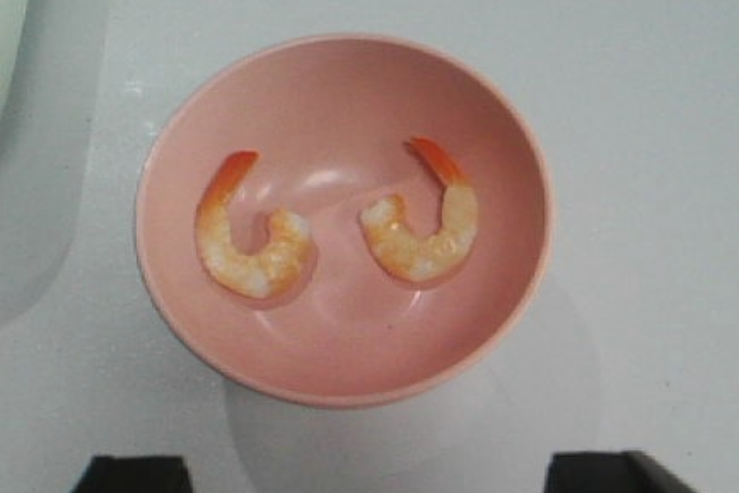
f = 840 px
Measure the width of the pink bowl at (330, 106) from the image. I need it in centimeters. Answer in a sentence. It's about 13.3 cm across.
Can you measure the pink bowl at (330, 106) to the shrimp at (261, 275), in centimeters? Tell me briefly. About 6.8 cm.
